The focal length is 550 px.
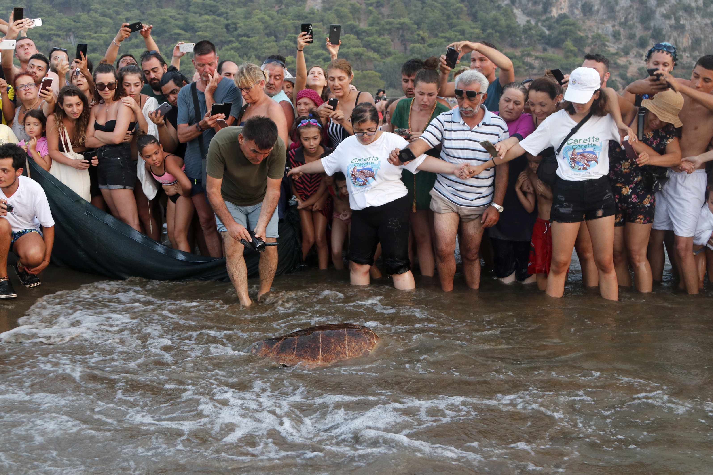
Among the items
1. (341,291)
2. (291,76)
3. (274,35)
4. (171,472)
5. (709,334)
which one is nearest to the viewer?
(171,472)

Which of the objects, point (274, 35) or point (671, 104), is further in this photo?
point (274, 35)

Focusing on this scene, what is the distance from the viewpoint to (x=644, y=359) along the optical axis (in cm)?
360

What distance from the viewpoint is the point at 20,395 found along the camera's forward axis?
3086 millimetres

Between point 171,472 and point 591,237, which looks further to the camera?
point 591,237

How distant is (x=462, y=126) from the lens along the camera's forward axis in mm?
4688

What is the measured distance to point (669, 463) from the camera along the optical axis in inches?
98.3

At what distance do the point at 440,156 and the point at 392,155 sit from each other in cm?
51

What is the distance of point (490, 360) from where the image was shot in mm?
3592

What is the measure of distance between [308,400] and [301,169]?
2.52m

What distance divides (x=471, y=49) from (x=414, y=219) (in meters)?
1.67

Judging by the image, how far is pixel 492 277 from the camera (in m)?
5.59

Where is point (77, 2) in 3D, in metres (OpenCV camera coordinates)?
(-27.08, -22.83, 53.72)

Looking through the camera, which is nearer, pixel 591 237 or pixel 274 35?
pixel 591 237

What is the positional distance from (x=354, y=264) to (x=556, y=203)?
184 centimetres

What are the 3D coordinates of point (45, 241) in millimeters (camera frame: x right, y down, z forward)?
(-2829, 38, 5031)

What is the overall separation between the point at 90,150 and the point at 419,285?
138 inches

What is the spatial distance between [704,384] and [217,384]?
9.37 feet

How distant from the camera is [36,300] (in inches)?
187

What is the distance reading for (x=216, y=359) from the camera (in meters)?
3.63

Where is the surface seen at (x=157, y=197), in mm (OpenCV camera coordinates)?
(-2100, -425, 5824)

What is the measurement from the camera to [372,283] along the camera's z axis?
5.36 metres

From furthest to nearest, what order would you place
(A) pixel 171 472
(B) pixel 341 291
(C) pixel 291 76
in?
(C) pixel 291 76, (B) pixel 341 291, (A) pixel 171 472
